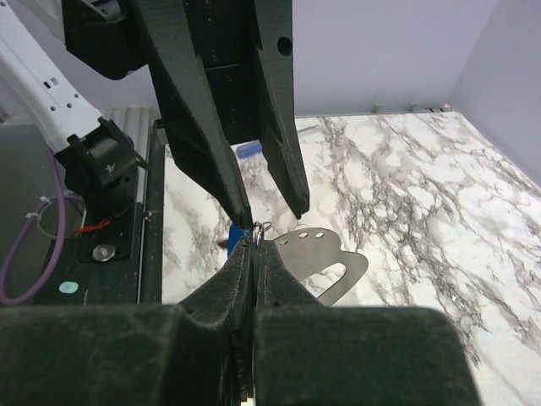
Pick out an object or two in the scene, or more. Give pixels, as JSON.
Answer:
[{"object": "small clear plastic box", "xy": [251, 151]}, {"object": "keyring", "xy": [260, 227]}, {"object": "cut-out", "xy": [326, 254]}]

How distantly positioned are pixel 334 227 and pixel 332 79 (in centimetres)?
39.6

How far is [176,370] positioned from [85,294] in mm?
461

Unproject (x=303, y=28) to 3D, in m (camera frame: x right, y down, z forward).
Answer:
(0.062, -0.356, 0.663)

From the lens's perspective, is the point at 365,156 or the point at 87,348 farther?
the point at 365,156

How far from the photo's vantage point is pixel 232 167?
14.7cm

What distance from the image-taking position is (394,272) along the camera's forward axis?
48.6cm

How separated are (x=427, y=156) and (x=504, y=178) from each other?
154 millimetres

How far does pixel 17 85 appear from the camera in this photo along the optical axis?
0.363 metres

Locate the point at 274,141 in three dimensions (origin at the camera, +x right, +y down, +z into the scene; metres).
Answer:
(0.001, -0.031, 0.162)

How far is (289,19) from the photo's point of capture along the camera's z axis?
159 mm

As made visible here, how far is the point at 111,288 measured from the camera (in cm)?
43.5

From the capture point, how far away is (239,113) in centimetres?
19.5

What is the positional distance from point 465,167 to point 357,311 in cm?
74.9

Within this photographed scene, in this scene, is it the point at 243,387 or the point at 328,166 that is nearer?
the point at 243,387

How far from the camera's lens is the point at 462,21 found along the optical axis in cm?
72.2

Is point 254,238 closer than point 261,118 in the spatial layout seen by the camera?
Yes

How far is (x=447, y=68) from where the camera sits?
80.3 cm
